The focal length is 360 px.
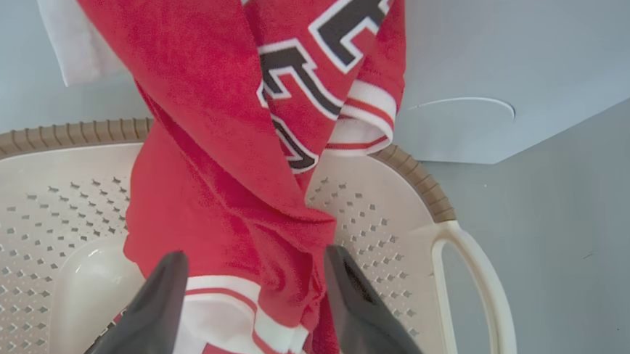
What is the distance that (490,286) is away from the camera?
17.7 centimetres

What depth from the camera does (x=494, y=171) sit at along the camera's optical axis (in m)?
0.388

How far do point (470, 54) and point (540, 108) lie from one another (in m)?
0.112

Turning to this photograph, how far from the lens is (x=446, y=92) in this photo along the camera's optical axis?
0.248 metres

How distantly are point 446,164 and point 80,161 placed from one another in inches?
12.78

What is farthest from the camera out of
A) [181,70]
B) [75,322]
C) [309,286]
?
[75,322]

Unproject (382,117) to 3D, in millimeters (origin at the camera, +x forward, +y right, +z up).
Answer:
(173, 31, 27)

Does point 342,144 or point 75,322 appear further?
point 75,322

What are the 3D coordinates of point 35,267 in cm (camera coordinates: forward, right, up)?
(20.7, -18.4, -6.0)

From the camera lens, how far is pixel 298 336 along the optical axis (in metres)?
0.127

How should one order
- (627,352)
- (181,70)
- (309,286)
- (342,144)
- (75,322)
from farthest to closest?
(627,352), (75,322), (342,144), (309,286), (181,70)

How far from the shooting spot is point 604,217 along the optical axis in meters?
0.409

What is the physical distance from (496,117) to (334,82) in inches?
8.52

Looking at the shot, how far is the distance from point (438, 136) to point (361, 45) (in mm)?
223

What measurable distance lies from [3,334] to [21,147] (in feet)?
0.402

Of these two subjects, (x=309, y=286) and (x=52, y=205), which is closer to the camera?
(x=309, y=286)

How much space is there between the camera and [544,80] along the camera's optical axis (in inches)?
9.62

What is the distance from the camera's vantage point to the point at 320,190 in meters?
0.245

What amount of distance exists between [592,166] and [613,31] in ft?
0.918

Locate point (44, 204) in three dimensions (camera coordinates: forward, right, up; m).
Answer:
(0.191, -0.162, -0.016)

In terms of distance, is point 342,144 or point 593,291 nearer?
point 342,144

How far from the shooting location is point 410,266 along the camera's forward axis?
8.73 inches

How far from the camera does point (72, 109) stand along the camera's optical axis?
0.213 metres
